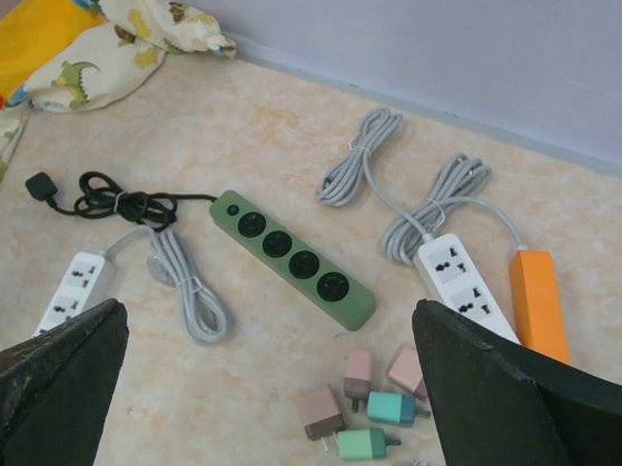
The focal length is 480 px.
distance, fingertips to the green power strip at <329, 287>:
16 inches
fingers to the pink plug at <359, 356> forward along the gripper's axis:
6 inches
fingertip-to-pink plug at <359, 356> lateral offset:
Right 3 inches
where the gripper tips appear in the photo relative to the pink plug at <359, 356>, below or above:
Above
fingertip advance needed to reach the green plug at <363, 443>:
3 inches
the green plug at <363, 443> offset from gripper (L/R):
Right 3 inches
